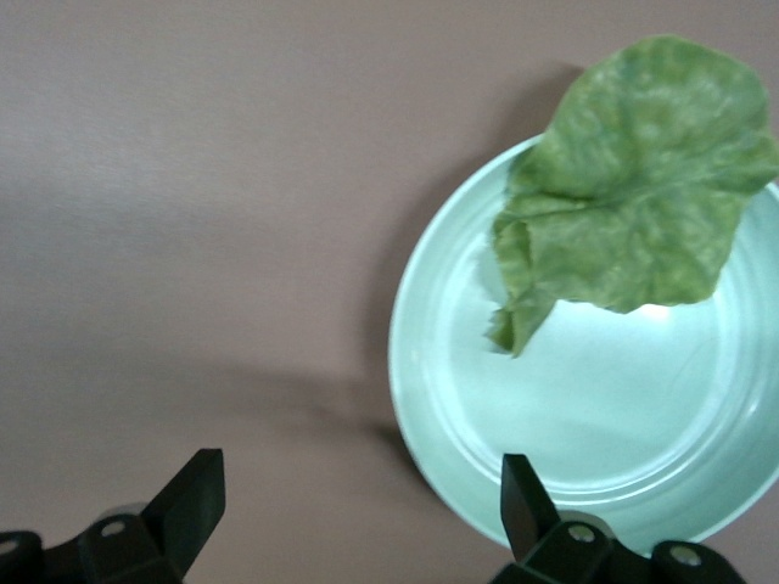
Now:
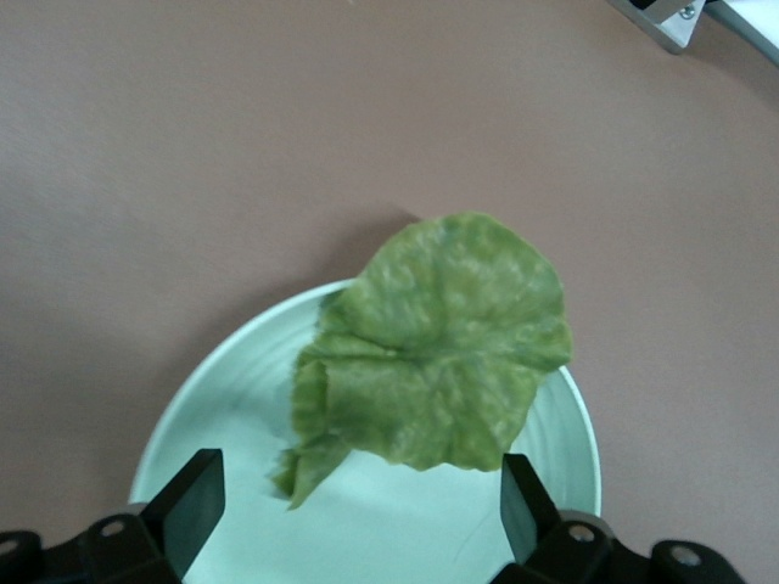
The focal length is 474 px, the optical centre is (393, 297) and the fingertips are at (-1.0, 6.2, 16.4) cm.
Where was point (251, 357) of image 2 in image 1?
[454, 230]
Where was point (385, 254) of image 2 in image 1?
[568, 102]
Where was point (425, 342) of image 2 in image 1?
[616, 186]
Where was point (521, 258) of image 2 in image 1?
[716, 71]
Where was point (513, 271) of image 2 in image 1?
[708, 88]
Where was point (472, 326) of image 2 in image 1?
[667, 157]
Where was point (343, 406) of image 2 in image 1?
[546, 260]
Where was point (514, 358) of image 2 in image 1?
[713, 184]
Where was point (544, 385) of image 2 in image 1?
[748, 208]
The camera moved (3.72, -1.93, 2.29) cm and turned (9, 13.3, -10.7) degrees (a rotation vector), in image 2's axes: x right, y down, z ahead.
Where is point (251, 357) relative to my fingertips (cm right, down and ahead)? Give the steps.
In image 1: (454, 230)
Lens distortion: small
Without the rotation = (454, 230) rotated by (-9, -13.3, 10.7) degrees = (348, 307)
Shift in x = 348 - 251 = 97 px
Pixels from centre = 348 - 393 = -45 px
Depth = (focal length × move right - pixels from centre × move ahead) / shift = (474 × 3.72 - (-45) × 2.29) / 97 = (1763.28 - (-103.05)) / 97 = 1866.33 / 97 = 19.2 cm
Right of the camera = (x - centre x) × depth / focal length = (251 - 393) × 19.2 / 474 = -5.8 cm
Down from the camera = (y - centre y) × depth / focal length = (357 - 297) × 19.2 / 474 = 2.4 cm
Offset = (right, down, depth) - fingertips = (-5.8, 2.4, 19.2) - (-1.0, 6.2, 16.4) = (-4.8, -3.8, 2.8) cm
Would the fingertips close on that exact spot? no
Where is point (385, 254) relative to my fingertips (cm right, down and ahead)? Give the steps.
In image 1: (568, 102)
Lens distortion: small
Without the rotation = (568, 102) rotated by (-9, -13.3, 10.7) degrees = (469, 215)
Shift in x = 469 - 385 = 84 px
Pixels from centre = 469 - 393 = 76 px
Depth = (focal length × move right - pixels from centre × move ahead) / shift = (474 × 3.72 - 76 × 2.29) / 84 = (1763.28 - 174.04) / 84 = 1589.24 / 84 = 18.9 cm
Right of the camera = (x - centre x) × depth / focal length = (385 - 393) × 18.9 / 474 = -0.3 cm
Down from the camera = (y - centre y) × depth / focal length = (254 - 297) × 18.9 / 474 = -1.7 cm
Offset = (right, down, depth) - fingertips = (-0.3, -1.7, 18.9) - (-1.0, 6.2, 16.4) = (0.7, -7.9, 2.5) cm
Would the fingertips close on that exact spot? no
